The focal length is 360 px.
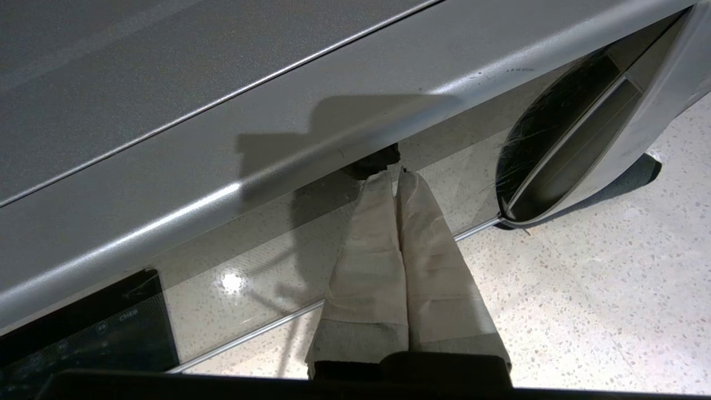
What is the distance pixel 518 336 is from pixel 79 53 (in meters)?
0.357

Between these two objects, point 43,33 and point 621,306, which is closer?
point 43,33

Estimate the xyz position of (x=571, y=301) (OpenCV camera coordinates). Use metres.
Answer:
(0.195, 0.092, 0.321)

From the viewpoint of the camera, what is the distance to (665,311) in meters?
0.307

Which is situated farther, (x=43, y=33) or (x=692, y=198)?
(x=692, y=198)

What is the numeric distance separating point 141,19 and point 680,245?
16.81 inches

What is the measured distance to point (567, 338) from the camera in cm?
31.4

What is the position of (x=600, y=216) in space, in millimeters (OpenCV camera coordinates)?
(232, 16, 336)

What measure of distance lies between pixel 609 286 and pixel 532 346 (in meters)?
0.088

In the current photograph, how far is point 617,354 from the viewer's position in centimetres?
30.5

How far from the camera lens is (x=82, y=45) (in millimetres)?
114

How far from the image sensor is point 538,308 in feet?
1.062

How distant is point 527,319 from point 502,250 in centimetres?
6.5

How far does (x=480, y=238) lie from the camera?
348 mm

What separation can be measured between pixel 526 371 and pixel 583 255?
118mm

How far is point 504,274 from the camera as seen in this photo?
0.336 m

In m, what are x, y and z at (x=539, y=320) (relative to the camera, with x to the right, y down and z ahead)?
(0.166, 0.109, 0.321)

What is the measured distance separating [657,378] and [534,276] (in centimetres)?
12.3

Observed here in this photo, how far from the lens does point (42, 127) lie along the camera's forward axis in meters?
0.111

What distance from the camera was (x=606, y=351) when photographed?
30.7cm
